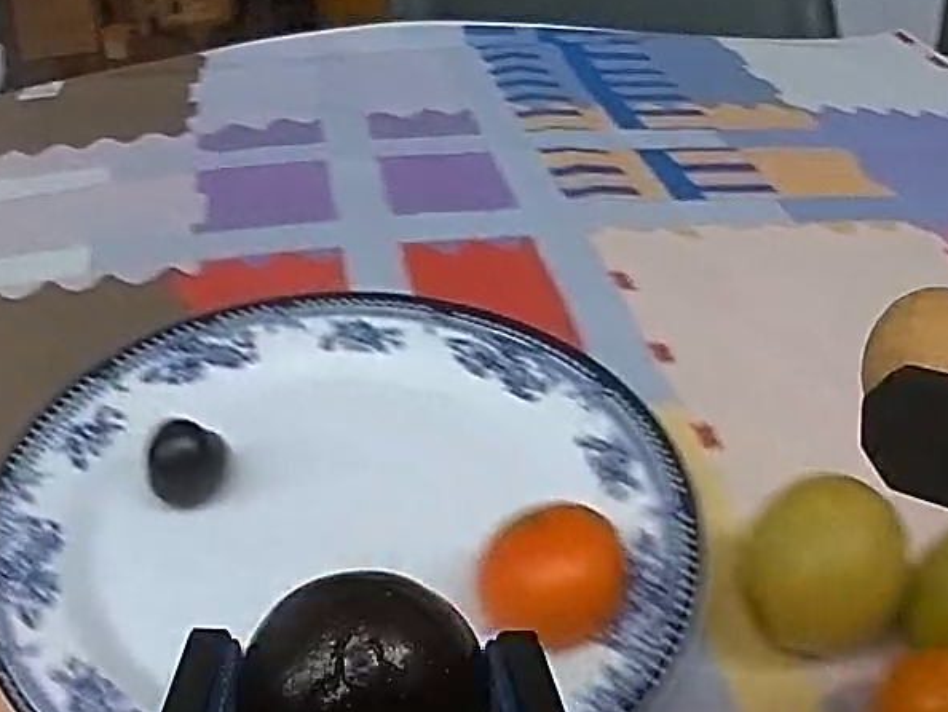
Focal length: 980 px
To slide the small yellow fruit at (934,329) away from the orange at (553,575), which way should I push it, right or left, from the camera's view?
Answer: right
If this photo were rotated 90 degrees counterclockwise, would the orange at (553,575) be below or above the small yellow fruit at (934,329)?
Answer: below
